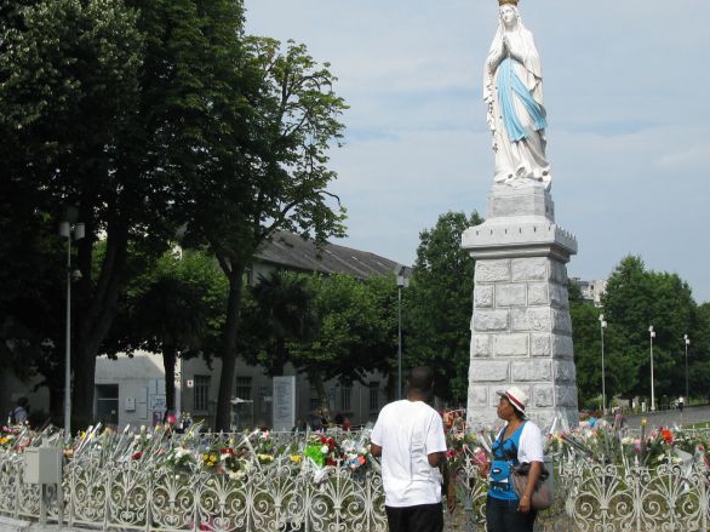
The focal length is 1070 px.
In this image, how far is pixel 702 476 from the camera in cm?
901

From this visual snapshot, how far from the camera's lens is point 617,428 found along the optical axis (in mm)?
10728

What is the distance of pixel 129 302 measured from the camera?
41.4 m

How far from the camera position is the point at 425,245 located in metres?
51.1

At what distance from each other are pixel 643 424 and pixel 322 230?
26.7 meters

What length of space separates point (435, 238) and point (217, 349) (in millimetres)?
11450

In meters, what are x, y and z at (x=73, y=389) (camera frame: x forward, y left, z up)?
(32.06, 8.28, -3.65)

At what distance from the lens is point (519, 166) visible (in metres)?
15.0

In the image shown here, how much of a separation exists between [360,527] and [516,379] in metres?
4.96

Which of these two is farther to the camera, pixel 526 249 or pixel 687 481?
pixel 526 249

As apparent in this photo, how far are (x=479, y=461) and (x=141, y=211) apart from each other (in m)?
21.3

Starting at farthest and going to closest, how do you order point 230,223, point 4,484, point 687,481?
point 230,223
point 4,484
point 687,481

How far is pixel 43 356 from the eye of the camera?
123 feet

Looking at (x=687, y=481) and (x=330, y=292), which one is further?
(x=330, y=292)

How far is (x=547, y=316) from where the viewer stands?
13.9 metres

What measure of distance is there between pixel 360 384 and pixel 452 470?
56828mm

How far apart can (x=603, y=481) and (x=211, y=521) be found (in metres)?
3.71

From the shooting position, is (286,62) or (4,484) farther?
(286,62)

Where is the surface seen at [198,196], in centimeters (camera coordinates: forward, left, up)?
(2957, 427, 188)

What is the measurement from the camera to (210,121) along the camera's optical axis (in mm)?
28841

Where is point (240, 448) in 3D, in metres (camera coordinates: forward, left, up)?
(10.59, 1.12, -1.80)

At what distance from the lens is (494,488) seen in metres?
8.20

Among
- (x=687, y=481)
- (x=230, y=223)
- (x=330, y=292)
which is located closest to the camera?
(x=687, y=481)
